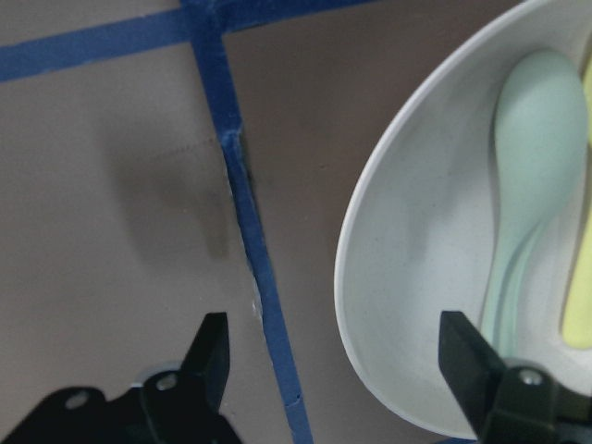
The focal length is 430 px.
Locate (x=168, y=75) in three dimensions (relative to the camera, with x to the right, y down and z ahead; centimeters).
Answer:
(-4.5, -4.8, 14.3)

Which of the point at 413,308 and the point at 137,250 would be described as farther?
the point at 413,308

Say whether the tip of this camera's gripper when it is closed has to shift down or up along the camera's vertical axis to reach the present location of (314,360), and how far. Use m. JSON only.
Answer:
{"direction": "down", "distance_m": 0.028}

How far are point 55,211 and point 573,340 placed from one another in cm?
24.0

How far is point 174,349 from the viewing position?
0.621 feet

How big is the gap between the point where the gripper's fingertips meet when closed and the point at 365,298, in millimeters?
40

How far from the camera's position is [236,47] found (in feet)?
0.469

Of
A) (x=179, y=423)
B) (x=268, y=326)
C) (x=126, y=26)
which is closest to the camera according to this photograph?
(x=179, y=423)

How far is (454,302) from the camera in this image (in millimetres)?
203

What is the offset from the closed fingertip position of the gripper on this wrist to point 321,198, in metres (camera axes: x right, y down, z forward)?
(-0.004, -0.047, 0.011)

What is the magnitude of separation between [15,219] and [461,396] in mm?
162

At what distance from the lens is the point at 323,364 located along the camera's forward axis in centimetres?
20.8

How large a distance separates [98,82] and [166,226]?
0.055 metres

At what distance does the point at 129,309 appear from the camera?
0.580 ft

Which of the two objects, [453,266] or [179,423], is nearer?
[179,423]

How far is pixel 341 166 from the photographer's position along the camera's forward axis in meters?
0.167

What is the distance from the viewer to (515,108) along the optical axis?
15.8 cm

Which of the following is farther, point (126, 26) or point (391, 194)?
point (391, 194)

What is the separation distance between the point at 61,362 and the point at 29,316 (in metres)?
0.025

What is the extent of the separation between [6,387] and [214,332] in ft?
0.388

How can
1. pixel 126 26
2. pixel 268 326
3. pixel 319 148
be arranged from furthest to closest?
pixel 268 326, pixel 319 148, pixel 126 26

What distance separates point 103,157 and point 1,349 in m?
0.094

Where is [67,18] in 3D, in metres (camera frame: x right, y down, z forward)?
(-0.072, -0.062, 0.131)

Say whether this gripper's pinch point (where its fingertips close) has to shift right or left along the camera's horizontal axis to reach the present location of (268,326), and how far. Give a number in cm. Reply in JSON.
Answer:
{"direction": "left", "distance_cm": 2.7}

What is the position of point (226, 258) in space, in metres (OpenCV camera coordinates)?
(-0.031, 0.015, 0.175)

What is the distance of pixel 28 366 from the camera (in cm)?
18.0

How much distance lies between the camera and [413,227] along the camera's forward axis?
7.22 inches
